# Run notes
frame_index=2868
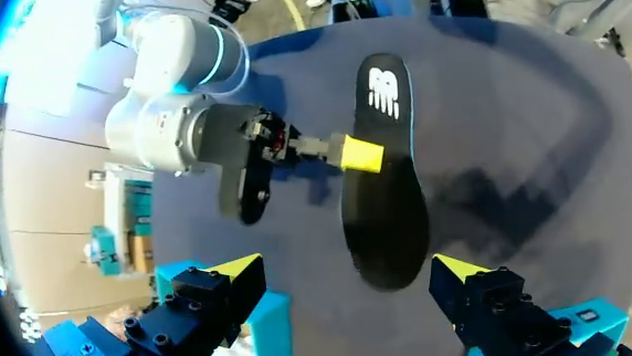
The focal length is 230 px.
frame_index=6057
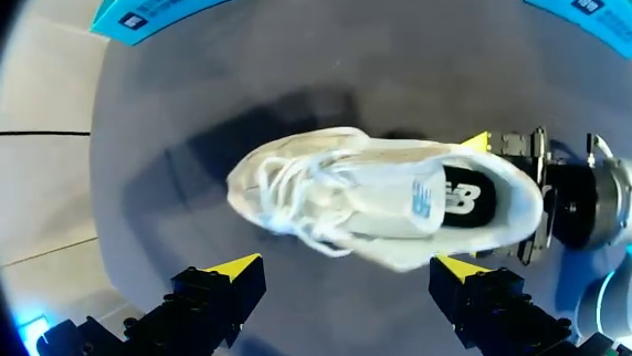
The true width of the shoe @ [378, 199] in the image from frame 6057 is 9 centimeters.
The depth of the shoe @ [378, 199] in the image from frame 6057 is 16 centimeters.
